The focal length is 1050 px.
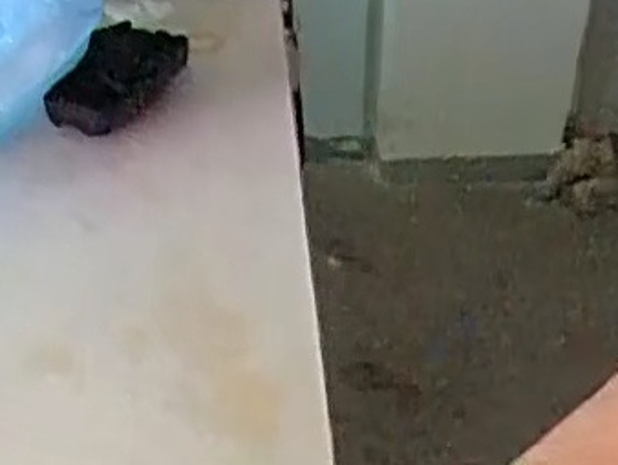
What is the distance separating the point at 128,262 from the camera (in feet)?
1.709

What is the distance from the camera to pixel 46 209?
54.5cm

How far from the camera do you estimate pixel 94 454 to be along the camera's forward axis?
0.413 meters

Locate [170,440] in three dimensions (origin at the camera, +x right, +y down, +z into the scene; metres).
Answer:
(-0.057, 0.086, 0.429)

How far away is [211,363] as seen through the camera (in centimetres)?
46.6

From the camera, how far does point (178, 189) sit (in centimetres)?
56.1

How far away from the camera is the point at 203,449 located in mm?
421

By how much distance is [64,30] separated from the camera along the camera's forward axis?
1.757 feet

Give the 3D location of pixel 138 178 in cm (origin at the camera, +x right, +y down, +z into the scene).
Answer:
(-9.4, -3.0, 57.3)

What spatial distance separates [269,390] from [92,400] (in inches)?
2.99

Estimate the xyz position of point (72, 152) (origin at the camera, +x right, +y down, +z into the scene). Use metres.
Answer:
(-0.132, -0.044, 0.575)

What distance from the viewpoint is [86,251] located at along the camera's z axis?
531 millimetres

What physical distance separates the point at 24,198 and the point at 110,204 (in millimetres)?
46

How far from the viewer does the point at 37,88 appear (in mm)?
552

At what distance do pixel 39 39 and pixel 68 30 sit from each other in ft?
0.053
